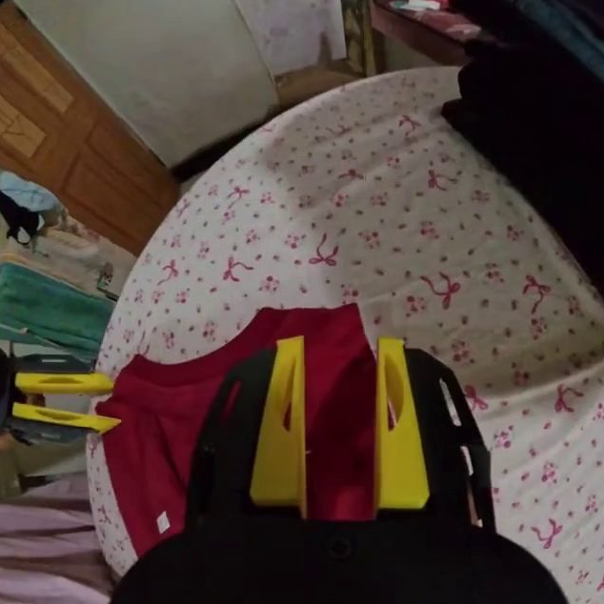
How far does pixel (285, 292) sit from pixel (130, 329) in millimeters? Digits only. 231
How far does pixel (416, 291) sit from pixel (553, 423) in millimeters? Digits only. 181
How far does pixel (164, 515) sit from pixel (339, 498) in millimeters? Digits only. 210
distance from camera to pixel (164, 515) in millimeters? Digits only. 218
